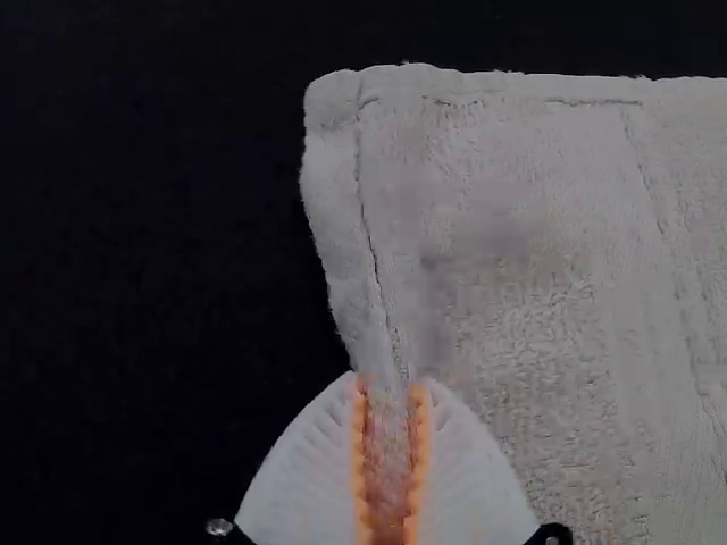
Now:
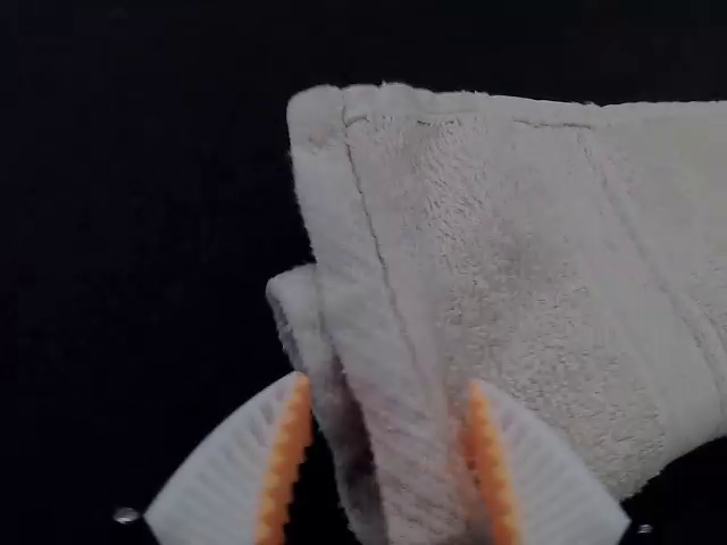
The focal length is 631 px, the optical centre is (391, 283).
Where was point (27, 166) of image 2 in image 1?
out of view
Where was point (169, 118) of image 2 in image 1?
out of view
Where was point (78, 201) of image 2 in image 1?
out of view
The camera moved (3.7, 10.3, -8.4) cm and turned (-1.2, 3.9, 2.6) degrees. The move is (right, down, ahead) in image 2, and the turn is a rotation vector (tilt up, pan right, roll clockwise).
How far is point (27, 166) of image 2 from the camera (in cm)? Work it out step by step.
Same point in image 1: out of view, so can't triangulate
Depth ≈ 16.9 cm
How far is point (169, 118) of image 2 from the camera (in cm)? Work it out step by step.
Same point in image 1: out of view, so can't triangulate
Depth ≈ 18.0 cm
